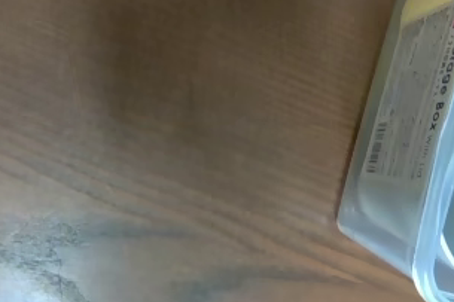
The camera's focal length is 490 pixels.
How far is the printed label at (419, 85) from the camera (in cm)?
20.8
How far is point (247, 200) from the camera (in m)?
0.271
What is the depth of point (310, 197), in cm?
27.5
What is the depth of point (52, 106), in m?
0.253
